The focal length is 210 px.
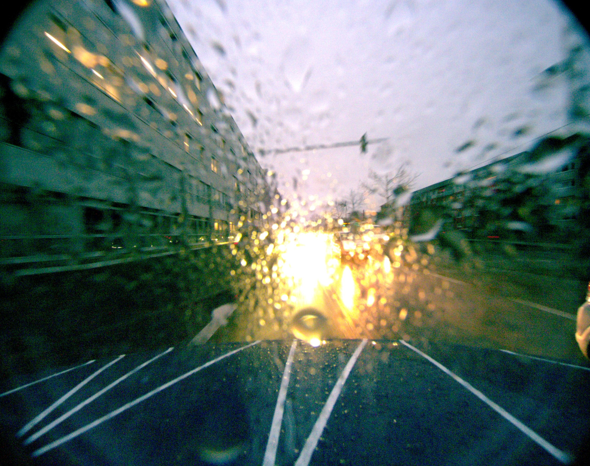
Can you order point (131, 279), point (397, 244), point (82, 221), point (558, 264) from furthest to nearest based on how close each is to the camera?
point (397, 244), point (82, 221), point (131, 279), point (558, 264)

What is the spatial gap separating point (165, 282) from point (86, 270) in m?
4.85

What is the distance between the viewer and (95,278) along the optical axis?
8.04m

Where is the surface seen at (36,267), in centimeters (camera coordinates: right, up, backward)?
(-1015, -124, -809)

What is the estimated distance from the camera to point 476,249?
51.4 ft

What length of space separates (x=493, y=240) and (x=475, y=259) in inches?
631

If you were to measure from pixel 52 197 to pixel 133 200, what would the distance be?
3.36 m

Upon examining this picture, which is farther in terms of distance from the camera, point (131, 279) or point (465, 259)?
point (465, 259)

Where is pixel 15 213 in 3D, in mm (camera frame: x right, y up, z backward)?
(-11045, 868, -8145)

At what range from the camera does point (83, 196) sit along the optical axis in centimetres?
922

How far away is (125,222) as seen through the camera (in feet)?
37.9

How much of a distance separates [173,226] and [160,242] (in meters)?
4.07

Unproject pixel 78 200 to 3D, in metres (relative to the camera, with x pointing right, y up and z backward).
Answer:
(-9.62, 1.54, -9.17)

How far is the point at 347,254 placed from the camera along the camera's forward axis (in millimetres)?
12663

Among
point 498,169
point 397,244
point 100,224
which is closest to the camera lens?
point 100,224

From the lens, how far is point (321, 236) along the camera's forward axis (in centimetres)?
3773

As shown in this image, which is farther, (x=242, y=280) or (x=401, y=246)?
(x=401, y=246)

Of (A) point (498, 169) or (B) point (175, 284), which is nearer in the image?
(B) point (175, 284)

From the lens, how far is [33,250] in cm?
830

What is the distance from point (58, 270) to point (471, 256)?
19.8m

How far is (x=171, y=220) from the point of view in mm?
15889

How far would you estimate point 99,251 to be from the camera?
993 cm

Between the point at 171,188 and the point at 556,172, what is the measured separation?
190 ft
